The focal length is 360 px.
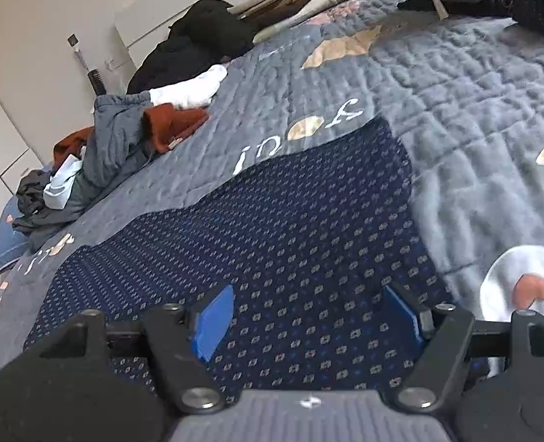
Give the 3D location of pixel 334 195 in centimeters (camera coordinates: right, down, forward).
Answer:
(5.0, -2.0, 29.5)

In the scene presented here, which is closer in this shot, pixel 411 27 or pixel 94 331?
pixel 94 331

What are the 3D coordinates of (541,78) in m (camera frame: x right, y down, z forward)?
(0.301, -0.160, 0.310)

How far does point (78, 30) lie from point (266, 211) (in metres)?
2.08

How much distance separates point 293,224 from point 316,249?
45mm

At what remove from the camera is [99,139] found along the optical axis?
0.70 metres

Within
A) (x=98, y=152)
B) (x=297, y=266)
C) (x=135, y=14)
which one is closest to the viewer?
(x=297, y=266)

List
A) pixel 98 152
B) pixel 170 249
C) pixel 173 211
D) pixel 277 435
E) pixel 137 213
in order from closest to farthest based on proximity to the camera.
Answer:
pixel 277 435 < pixel 170 249 < pixel 173 211 < pixel 137 213 < pixel 98 152

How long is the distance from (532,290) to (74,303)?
1.453 ft

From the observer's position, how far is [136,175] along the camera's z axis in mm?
736

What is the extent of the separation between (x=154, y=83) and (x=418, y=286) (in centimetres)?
149.5

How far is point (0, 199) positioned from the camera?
1839mm

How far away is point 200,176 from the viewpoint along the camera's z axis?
1.809 ft

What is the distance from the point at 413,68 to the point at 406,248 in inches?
15.34

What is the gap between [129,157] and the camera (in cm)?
74.8

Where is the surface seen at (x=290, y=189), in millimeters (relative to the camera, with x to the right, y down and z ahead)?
(18, -30, 351)

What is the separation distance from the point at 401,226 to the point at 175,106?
77.1 cm

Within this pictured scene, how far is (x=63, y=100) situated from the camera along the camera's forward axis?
197.3 cm

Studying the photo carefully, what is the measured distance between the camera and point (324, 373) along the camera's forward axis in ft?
0.60

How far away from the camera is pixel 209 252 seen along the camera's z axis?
326 mm

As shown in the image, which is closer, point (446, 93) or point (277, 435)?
point (277, 435)

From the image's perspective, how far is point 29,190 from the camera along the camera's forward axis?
734 mm

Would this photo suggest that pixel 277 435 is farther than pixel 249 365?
No
